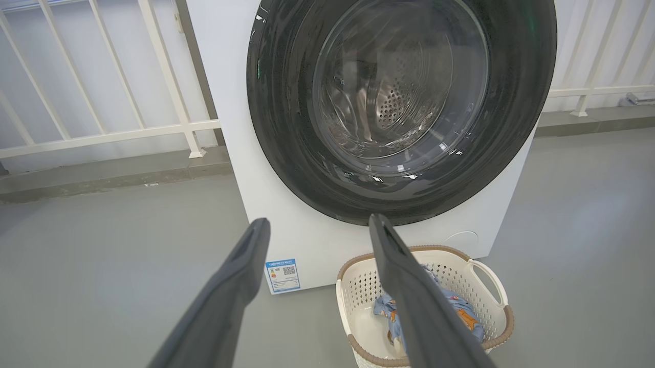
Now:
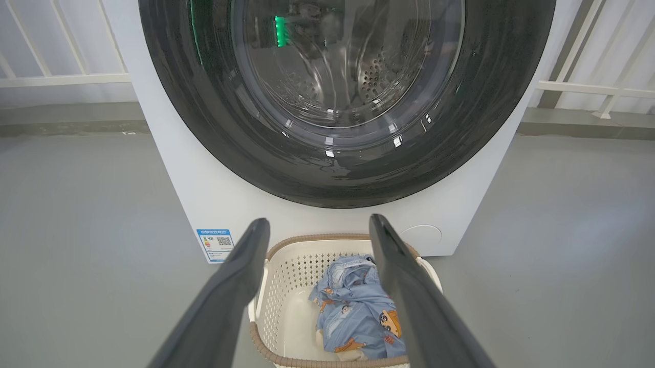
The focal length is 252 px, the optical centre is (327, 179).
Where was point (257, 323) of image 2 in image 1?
[353, 336]
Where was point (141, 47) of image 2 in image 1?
[235, 110]
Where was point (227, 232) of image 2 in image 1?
[293, 261]
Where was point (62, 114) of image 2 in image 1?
[81, 174]
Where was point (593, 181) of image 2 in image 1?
[587, 173]
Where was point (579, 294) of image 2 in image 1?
[603, 272]
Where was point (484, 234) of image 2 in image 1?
[508, 233]
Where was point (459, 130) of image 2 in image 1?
[490, 146]
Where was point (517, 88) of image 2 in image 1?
[532, 109]
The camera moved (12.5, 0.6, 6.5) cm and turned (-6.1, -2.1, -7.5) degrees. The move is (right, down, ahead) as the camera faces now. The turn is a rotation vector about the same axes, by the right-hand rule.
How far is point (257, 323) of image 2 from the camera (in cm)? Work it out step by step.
Same point in image 1: (353, 336)
Lens distortion: small
Corrected for the turn = (353, 336) rotated by (6.1, 2.1, 7.5) degrees = (343, 304)
Parallax in x = 343 − 257 = 86 px
Pixels from centre = 343 − 327 = 16 px
Depth = (focal length × move right − pixels from centre × move ahead) / parallax = (252 × 12.5 − 16 × 6.5) / 86 = (3150 − 104) / 86 = 3046 / 86 = 35.4 cm
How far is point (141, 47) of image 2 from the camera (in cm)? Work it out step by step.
Same point in image 1: (235, 110)
Lens distortion: too large to triangulate
Depth by eye ≈ 30.2 cm
